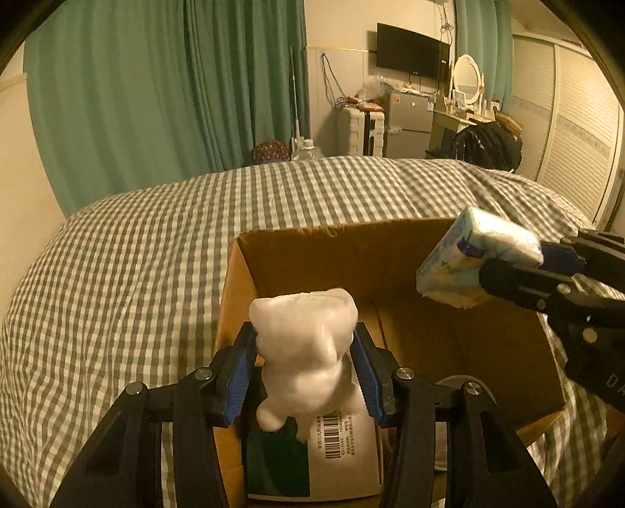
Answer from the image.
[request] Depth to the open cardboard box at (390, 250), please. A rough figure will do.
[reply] about 8 inches
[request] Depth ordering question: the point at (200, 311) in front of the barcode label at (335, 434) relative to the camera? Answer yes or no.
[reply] no
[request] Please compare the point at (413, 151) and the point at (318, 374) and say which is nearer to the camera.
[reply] the point at (318, 374)
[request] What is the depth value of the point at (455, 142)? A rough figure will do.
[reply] about 41 inches
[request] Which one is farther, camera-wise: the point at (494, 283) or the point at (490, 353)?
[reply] the point at (490, 353)
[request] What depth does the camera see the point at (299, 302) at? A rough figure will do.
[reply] about 4 inches
